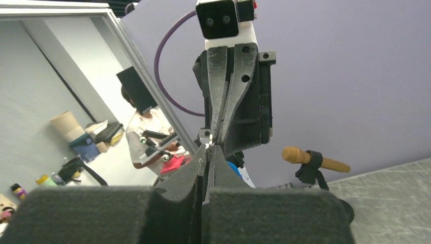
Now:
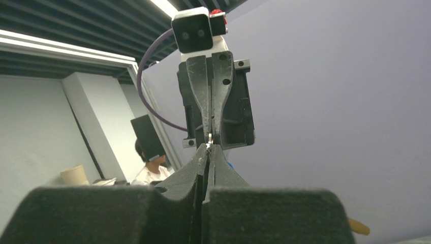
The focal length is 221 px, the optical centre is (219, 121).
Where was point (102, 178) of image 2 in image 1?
[94, 121]
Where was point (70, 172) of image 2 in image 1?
[60, 119]
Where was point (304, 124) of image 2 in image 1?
[298, 73]
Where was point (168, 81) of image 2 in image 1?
[152, 30]
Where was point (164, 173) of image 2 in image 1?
[156, 116]
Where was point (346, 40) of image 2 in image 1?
out of view
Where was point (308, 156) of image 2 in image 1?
[300, 104]
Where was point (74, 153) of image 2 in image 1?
[59, 99]
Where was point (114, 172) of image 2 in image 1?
[104, 114]
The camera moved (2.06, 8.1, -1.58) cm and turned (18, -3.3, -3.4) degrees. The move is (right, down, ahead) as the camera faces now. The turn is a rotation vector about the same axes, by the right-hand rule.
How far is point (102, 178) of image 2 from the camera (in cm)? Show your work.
Same point in image 1: (94, 121)
Lens distortion: small
Corrected for the turn = (94, 121) rotated by (-18, 3.3, 3.4) degrees = (103, 184)
Parallax in y = 184 − 178 = 6 px, too small to triangulate
Depth by eye ≈ 306.3 cm
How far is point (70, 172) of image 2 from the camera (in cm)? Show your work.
Same point in image 1: (60, 119)
Lens distortion: small
Corrected for the turn = (60, 119) rotated by (-18, 3.3, 3.4) degrees = (71, 180)
Parallax in y = 180 − 172 = 8 px, too small to triangulate
Depth by eye ≈ 253.0 cm
